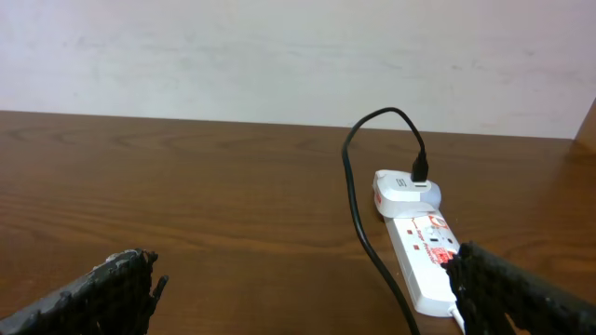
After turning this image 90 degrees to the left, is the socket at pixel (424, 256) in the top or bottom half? Top
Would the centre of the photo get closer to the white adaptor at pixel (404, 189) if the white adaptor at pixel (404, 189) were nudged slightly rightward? No
